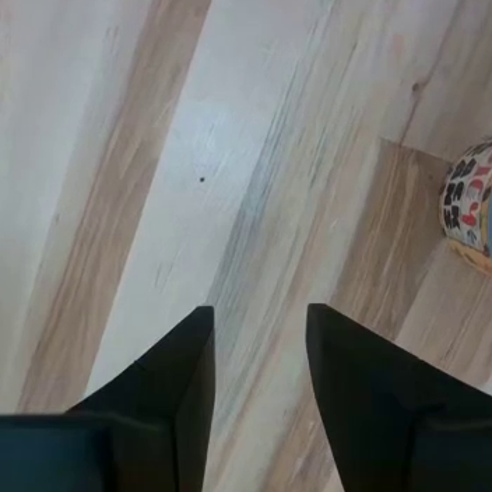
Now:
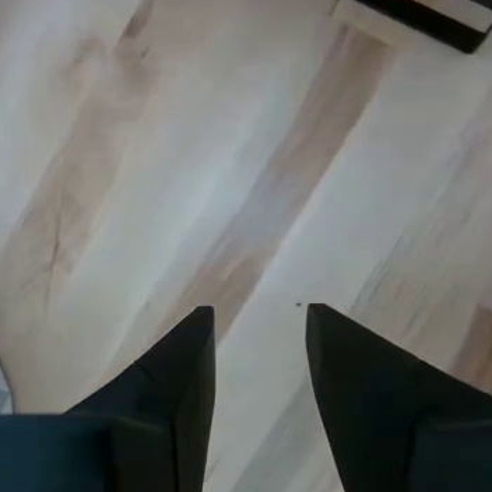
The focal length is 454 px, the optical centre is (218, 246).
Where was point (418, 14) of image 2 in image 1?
out of view
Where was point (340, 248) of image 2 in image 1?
[231, 110]
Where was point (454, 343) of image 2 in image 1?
[362, 184]
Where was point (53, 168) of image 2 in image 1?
out of view
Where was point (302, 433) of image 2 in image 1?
[232, 307]
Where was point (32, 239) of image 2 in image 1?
out of view
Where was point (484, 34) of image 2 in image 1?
out of view
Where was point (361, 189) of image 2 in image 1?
[240, 42]
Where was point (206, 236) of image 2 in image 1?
[96, 131]
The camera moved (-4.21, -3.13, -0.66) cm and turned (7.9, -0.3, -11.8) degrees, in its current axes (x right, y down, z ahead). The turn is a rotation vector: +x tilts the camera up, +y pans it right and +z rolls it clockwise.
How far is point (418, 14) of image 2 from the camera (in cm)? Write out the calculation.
Match in image 1: out of view, so can't triangulate
Estimated depth ≈ 21.1 cm
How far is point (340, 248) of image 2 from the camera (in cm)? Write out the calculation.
Match in image 1: (231, 110)
Lens distortion: small
With the camera's turn undone = (231, 110) rotated by (-7.9, 0.3, 11.8) degrees = (253, 181)
Disparity in x = 253 − 340 = -87 px
Pixels from centre = 253 − 218 = 35 px
Depth = (focal length × move right − pixels from centre × move ahead) / disparity = (454 × (-4.21) − 35 × (-0.66)) / (-87) = (-1911.34 − (-23.1)) / (-87) = -1888.24 / (-87) = 21.7 cm
